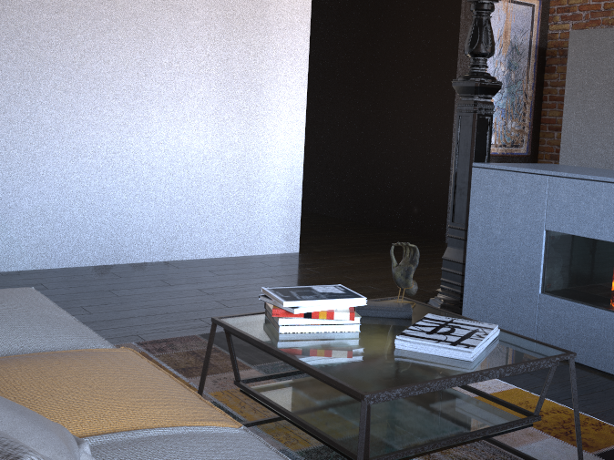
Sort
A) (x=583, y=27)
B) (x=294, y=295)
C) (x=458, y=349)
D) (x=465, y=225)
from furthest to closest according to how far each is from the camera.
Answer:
1. (x=583, y=27)
2. (x=465, y=225)
3. (x=294, y=295)
4. (x=458, y=349)

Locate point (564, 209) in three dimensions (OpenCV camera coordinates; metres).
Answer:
(1.15, -0.09, 3.57)

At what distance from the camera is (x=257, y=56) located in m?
5.66

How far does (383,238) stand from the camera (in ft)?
23.1

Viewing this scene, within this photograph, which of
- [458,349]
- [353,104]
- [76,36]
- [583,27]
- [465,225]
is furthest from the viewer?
[353,104]

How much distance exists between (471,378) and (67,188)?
3.63 m

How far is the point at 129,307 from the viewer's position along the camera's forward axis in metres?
4.22

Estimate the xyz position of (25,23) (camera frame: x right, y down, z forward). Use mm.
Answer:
(-1664, -1222, 4776)

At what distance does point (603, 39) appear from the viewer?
5.99 m

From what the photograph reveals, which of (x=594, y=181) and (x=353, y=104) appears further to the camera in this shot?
(x=353, y=104)

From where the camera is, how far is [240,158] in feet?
18.7

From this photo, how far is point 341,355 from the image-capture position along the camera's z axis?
2.16m

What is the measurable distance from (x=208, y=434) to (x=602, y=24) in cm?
622

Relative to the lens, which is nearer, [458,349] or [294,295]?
[458,349]

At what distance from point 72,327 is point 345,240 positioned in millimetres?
4462

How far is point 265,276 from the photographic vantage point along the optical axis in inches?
203

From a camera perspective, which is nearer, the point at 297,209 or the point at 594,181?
the point at 594,181

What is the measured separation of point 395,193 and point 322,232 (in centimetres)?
83

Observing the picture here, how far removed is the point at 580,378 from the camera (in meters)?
3.38

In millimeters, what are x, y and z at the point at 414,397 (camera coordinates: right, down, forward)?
(327, 510, 2482)

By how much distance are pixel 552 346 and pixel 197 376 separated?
1424 millimetres

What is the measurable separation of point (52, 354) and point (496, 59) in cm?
560

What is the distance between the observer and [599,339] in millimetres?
3448
